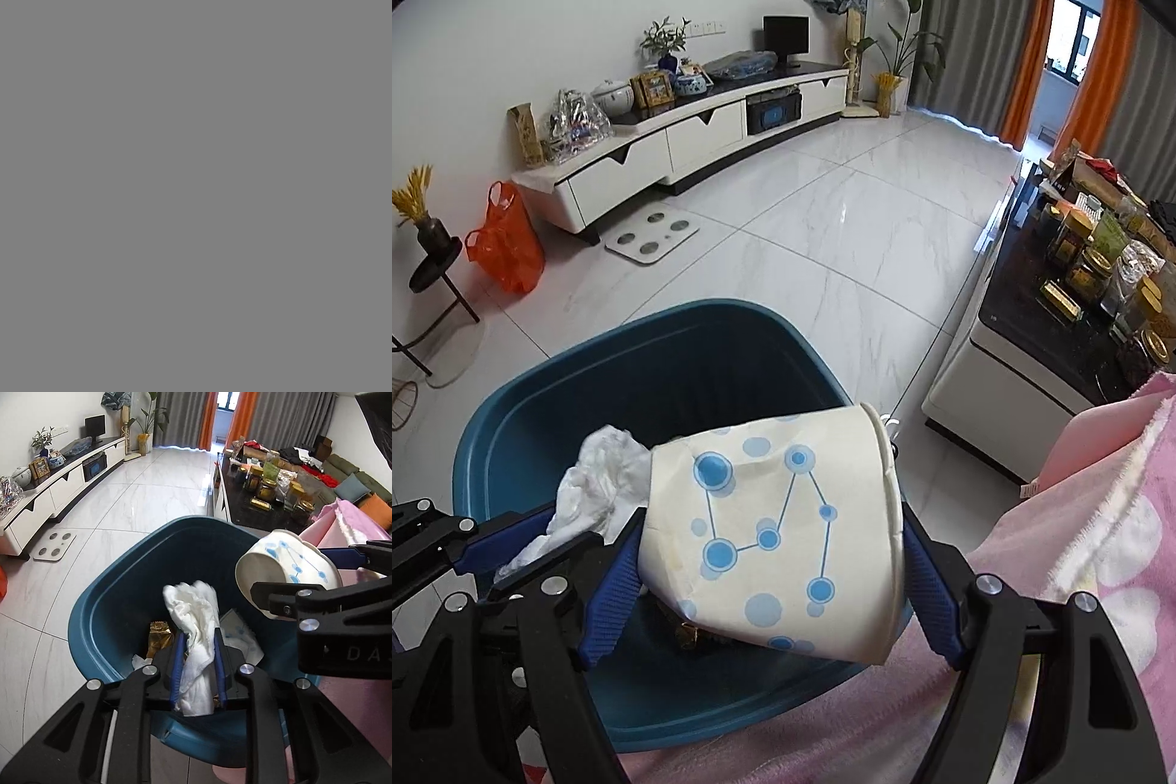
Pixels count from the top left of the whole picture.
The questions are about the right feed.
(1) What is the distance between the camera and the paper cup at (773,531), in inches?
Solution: approximately 3.9 inches
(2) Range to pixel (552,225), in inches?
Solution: approximately 49.4 inches
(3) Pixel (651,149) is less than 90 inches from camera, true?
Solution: yes
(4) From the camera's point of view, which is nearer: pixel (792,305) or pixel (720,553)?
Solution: pixel (720,553)
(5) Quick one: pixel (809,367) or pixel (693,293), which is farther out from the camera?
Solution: pixel (693,293)
